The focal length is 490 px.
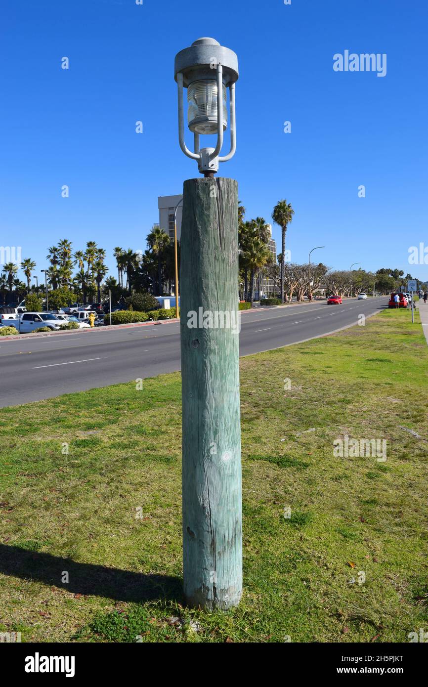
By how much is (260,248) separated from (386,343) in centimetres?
4307

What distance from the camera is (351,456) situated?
574 cm

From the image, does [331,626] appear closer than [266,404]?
Yes

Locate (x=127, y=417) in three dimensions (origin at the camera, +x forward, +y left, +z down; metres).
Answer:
(7.60, 1.34, 1.15)

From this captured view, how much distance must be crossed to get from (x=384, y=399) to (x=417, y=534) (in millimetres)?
5110

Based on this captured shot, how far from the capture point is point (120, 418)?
7.57 m

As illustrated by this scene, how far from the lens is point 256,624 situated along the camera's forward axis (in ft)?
9.28

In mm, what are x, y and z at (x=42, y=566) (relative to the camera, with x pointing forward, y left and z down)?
(3488, 1223, 1589)

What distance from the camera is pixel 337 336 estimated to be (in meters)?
22.4

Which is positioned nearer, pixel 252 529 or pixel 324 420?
pixel 252 529

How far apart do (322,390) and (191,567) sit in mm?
6964

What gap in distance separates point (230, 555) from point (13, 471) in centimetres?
325

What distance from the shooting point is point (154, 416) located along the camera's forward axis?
766cm

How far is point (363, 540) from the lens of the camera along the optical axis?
380 cm

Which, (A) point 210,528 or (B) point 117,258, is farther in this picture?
(B) point 117,258

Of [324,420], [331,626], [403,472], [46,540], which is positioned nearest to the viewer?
[331,626]

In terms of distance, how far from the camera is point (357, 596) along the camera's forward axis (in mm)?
3115

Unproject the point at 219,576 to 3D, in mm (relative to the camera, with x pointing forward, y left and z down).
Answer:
(2936, -31, 1394)

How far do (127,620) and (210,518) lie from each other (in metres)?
0.76

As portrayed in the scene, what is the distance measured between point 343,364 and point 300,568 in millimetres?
10283

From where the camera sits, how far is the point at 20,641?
2.71m

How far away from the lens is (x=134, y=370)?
43.2 ft

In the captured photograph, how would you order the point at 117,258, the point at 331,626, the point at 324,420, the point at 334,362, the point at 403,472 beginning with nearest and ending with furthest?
the point at 331,626 < the point at 403,472 < the point at 324,420 < the point at 334,362 < the point at 117,258
